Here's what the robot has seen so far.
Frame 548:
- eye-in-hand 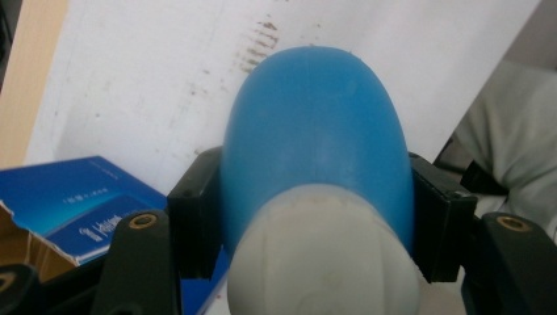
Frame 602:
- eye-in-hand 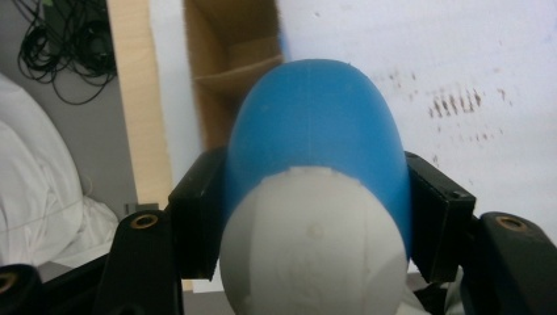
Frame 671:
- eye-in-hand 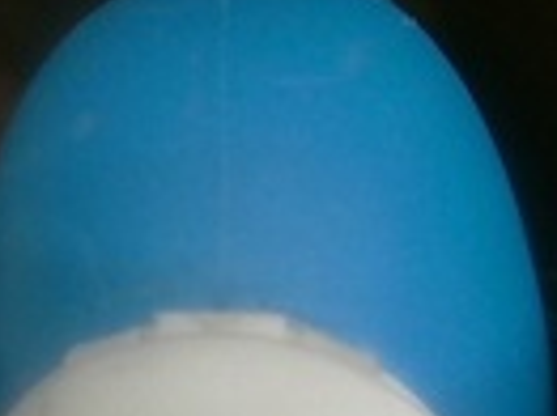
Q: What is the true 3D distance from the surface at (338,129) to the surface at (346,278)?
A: Approximately 1.1 cm
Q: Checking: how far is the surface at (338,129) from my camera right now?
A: Approximately 6.9 cm
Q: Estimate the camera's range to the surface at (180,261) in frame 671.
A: Approximately 6.3 cm
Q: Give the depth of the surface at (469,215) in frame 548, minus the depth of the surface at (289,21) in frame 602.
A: -37.7 cm
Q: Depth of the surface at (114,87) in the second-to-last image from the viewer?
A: Approximately 121.4 cm
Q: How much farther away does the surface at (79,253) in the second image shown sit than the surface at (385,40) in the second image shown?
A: Approximately 77.6 cm
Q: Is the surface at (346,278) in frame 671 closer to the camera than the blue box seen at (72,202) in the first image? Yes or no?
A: Yes
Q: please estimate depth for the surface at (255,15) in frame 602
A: Approximately 37.8 cm
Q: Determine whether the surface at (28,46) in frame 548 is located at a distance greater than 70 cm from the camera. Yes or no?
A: No
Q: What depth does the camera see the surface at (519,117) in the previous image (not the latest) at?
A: Approximately 40.0 cm
